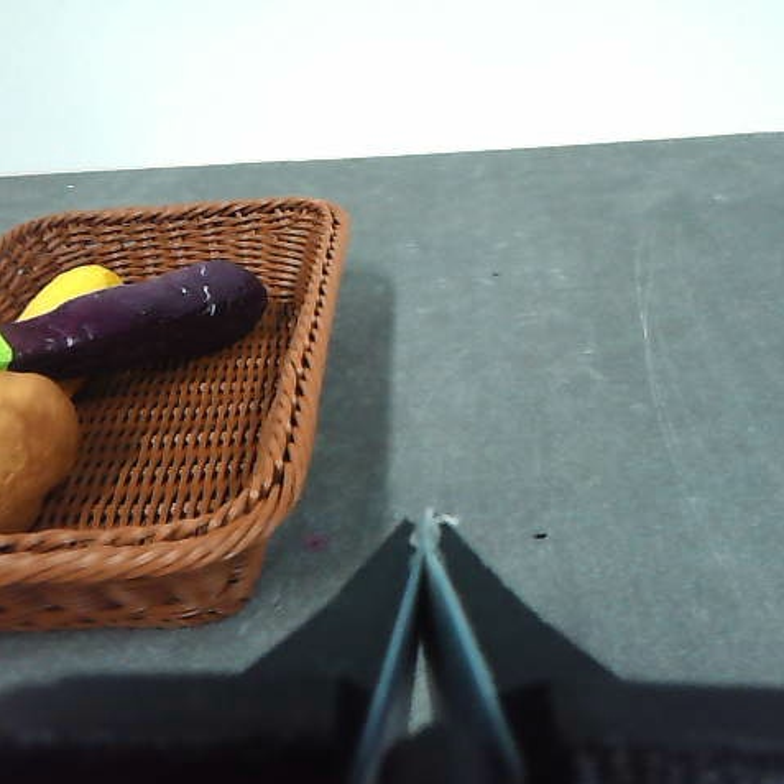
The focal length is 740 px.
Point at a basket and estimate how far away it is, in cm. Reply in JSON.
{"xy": [150, 538], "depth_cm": 21.5}
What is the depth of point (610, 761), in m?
0.052
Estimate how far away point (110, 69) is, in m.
0.673
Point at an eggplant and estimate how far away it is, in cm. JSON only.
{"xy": [183, 313], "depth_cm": 35.9}
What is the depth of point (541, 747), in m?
0.058
